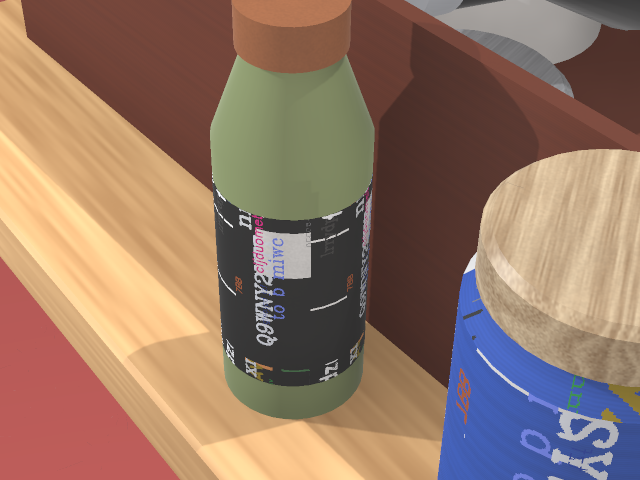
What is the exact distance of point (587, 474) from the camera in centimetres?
22.5

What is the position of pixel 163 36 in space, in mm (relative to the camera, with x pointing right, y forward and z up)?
(-57, 431, 74)

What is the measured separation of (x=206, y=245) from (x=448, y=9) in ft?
0.395

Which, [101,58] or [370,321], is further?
[101,58]

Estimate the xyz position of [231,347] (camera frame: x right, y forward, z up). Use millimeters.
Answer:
(-27, 360, -33)

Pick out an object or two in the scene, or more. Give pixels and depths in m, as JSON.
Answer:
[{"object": "bottle", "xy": [292, 208], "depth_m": 0.313}]

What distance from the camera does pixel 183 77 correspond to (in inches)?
17.02

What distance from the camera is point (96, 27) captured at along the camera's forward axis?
1.554 ft

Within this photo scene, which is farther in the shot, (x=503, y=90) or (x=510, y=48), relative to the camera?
(x=510, y=48)

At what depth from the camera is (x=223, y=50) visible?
40.1cm

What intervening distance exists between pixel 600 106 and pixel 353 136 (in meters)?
0.215

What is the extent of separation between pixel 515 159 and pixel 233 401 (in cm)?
12.5

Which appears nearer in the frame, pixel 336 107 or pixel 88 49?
pixel 336 107

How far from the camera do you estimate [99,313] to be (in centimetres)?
40.2

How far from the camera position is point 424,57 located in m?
0.317

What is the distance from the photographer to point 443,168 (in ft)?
1.086

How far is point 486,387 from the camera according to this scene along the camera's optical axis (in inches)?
9.04

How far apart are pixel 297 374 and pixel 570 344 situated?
154 millimetres
